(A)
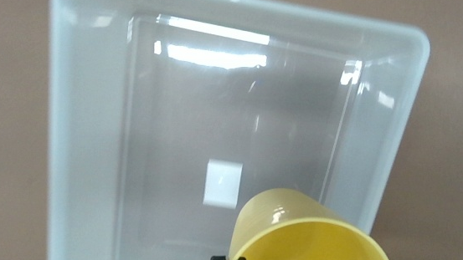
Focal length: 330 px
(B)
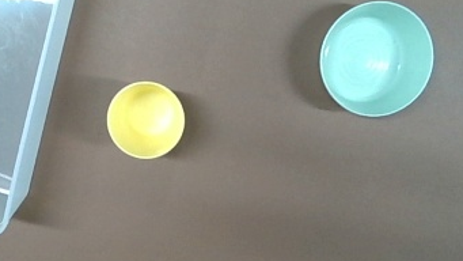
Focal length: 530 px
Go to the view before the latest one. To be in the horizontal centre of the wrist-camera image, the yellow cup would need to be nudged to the left.
